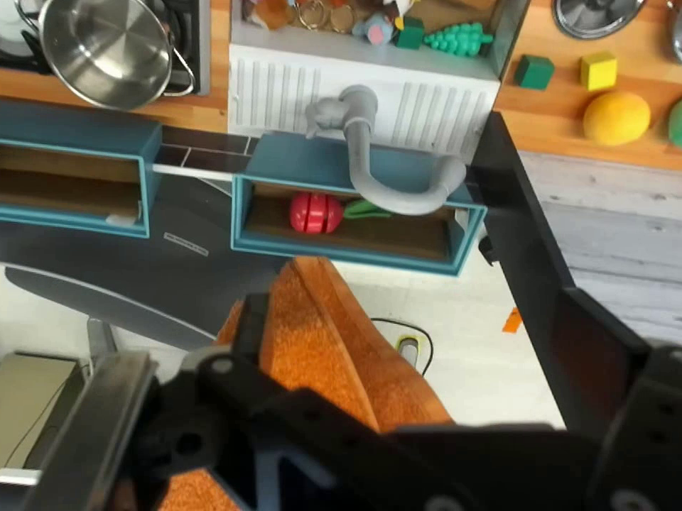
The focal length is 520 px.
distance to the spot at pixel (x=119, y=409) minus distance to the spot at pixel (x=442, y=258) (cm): -51.4
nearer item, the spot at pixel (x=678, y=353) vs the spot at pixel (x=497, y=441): spot at pixel (x=497, y=441)
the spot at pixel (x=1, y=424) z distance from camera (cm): 147.3
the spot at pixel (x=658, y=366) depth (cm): 11.6
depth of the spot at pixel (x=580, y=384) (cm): 14.8
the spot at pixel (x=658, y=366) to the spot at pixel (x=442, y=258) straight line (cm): 49.3
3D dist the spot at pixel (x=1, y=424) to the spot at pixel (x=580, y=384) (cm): 174.1
